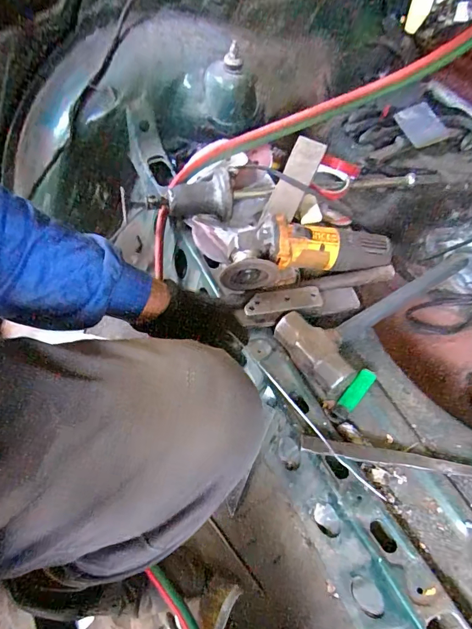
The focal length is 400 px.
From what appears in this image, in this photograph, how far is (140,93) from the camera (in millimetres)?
912

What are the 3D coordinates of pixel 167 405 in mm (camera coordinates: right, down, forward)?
(-55, 78, 303)

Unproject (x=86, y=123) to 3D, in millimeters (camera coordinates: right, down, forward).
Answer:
(-282, -318, 854)

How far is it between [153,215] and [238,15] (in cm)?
42.1

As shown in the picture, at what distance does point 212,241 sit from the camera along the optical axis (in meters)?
0.717

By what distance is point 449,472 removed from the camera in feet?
1.560

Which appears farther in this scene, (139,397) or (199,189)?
(199,189)

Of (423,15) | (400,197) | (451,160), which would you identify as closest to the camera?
(400,197)

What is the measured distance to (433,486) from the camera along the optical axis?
0.471m

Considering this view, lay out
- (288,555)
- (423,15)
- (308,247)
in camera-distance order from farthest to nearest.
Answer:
(423,15) → (308,247) → (288,555)

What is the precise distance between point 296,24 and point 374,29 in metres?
0.203

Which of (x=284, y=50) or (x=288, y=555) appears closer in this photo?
(x=288, y=555)

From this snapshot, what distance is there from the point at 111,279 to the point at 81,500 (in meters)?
0.213

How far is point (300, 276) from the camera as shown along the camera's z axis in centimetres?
70.3

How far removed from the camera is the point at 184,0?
953mm

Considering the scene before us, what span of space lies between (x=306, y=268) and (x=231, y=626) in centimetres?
57.2

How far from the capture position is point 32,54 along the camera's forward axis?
0.887m

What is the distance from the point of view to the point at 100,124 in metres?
0.860

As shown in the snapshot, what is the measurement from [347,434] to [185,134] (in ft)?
2.208

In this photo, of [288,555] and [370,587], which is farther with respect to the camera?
[288,555]

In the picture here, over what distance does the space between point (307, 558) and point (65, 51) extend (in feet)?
3.258

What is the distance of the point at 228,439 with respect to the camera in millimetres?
304

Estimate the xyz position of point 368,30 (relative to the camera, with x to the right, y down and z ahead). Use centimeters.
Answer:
(28.1, -56.9, 109.9)
